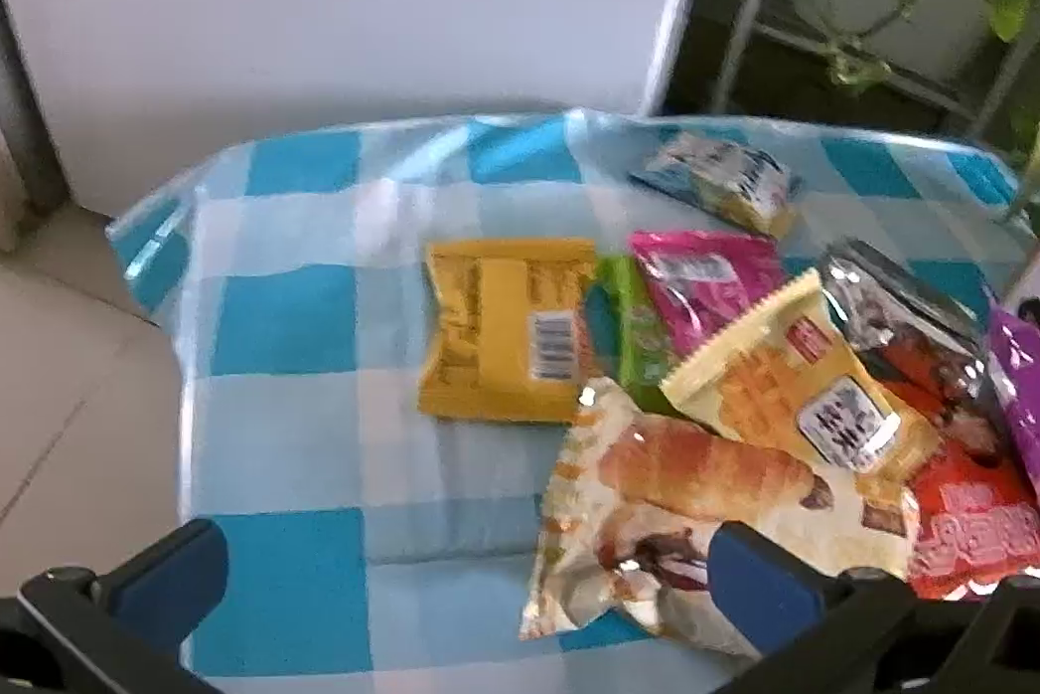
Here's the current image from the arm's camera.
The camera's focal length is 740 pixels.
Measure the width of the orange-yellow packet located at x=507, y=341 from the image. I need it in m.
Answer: roughly 0.051 m
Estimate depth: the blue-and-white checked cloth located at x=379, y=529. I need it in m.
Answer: Depth: 0.232 m.
